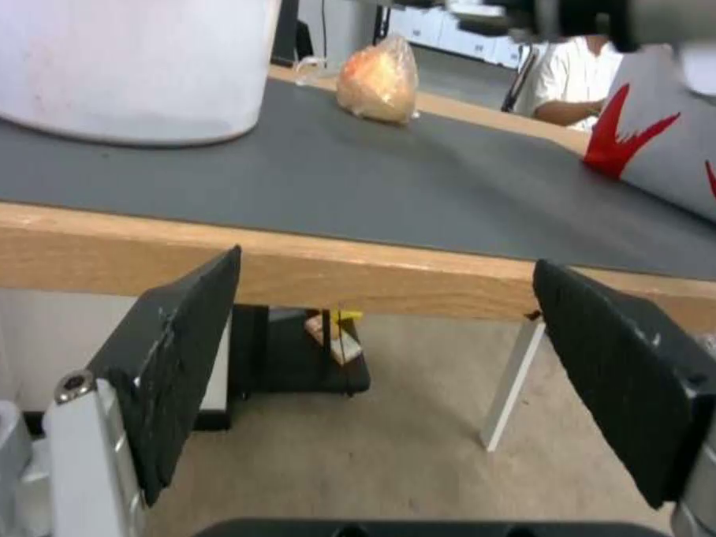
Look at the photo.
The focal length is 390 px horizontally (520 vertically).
### Point 444,76 — depth, in inches? Answer in JSON.
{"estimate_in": 120.1}

### Quick one: how much further out is point 608,189 than point 569,259, in inches? Answer in JSON.
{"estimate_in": 7.7}

### More than 200 inches between the camera and point 378,23? Answer in JSON.
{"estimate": false}

### Which of point 121,393 and point 611,499 is the camera farther from? Answer in JSON.
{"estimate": "point 611,499"}

### How far from point 569,259 is point 444,76, in inches? Answer in JSON.
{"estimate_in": 121.1}

